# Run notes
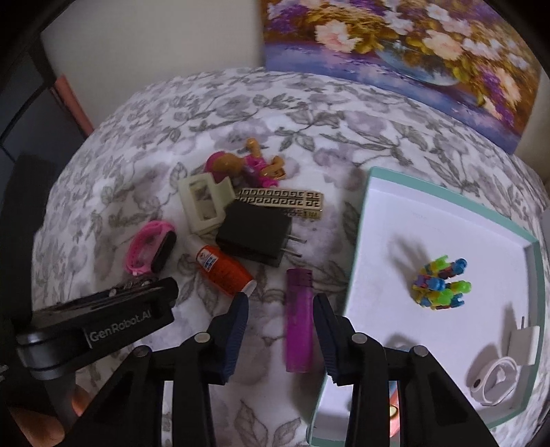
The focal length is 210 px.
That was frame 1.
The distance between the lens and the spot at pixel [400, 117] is 0.248 metres.
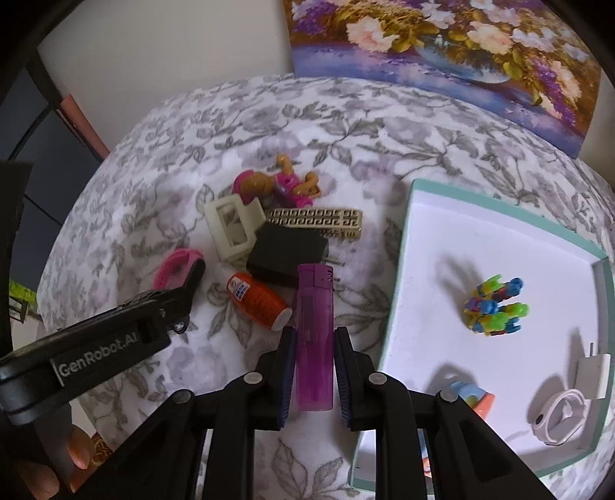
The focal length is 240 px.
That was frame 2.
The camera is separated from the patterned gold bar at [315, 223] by 0.188 metres.
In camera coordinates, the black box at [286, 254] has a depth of 0.167 metres.
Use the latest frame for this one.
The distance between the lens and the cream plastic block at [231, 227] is 0.184 metres.
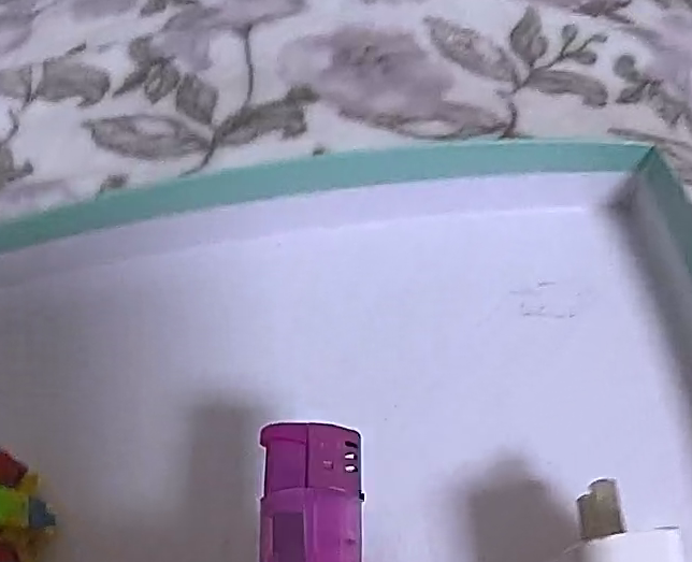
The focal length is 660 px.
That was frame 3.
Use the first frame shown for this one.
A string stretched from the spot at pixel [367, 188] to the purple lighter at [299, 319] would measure 0.118 metres.
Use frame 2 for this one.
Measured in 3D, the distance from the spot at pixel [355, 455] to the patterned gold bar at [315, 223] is 0.175 metres.
